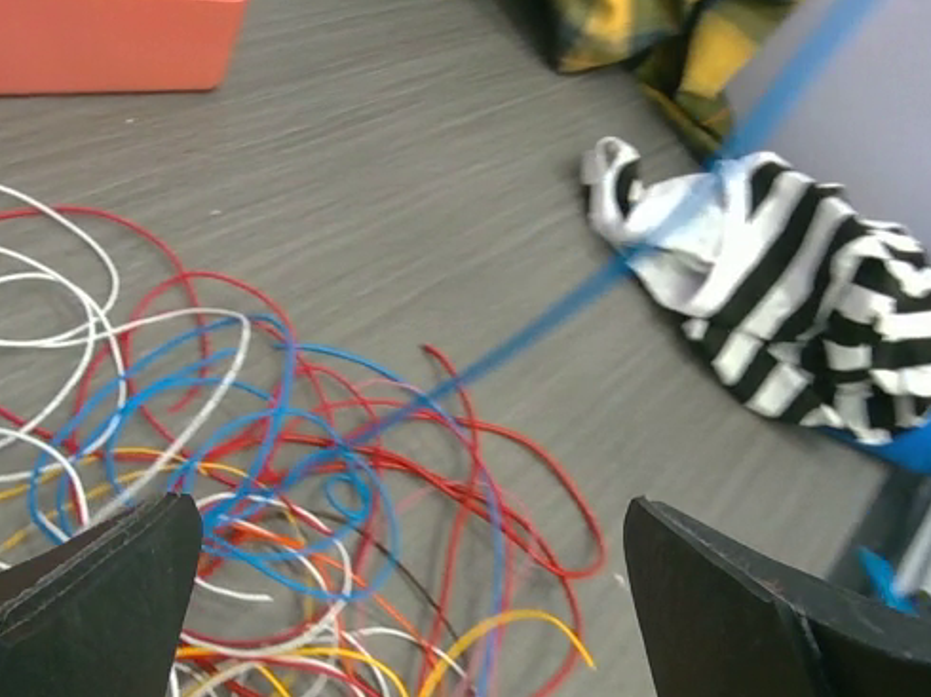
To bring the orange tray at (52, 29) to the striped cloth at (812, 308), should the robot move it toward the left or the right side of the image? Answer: right
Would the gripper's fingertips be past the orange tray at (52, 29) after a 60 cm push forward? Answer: yep
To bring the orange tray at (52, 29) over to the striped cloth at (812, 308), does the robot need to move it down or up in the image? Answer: down
